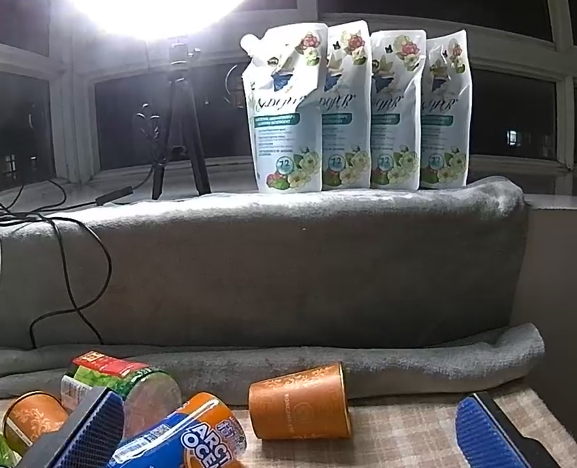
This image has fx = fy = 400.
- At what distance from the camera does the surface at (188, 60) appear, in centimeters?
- 47 cm
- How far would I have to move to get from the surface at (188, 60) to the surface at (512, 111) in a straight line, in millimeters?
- 1117 mm
